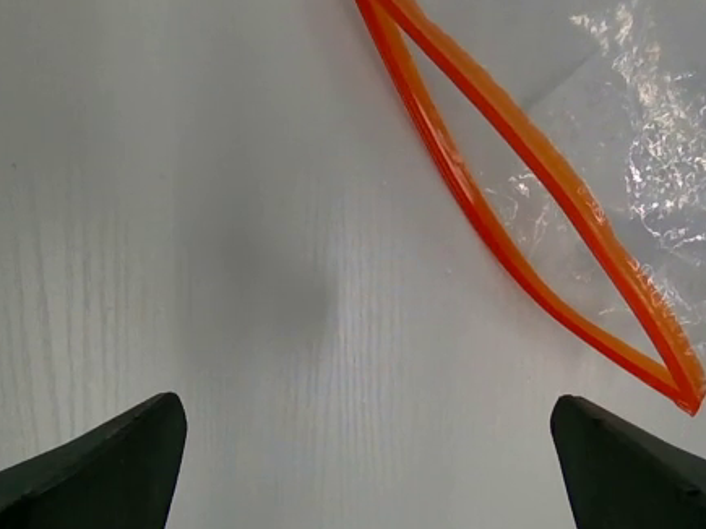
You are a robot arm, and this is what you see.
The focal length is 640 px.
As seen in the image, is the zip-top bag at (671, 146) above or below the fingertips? In the image, the zip-top bag at (671, 146) is above the fingertips.
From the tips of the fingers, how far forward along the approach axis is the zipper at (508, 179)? The zipper at (508, 179) is 15.3 cm ahead.
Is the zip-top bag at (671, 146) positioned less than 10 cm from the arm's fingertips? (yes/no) no
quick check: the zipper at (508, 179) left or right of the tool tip Right, that's it.
